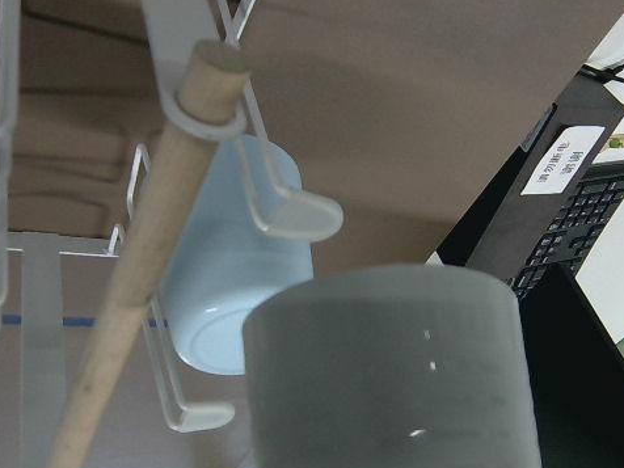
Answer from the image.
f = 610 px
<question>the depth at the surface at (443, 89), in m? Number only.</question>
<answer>0.387</answer>
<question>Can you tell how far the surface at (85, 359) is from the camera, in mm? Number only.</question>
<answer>200</answer>
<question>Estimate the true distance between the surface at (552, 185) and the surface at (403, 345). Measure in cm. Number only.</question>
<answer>49.3</answer>
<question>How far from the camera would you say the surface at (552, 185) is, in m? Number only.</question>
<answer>0.558</answer>
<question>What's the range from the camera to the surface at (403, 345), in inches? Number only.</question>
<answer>4.6</answer>
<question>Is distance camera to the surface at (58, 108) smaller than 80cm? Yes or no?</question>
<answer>Yes.</answer>
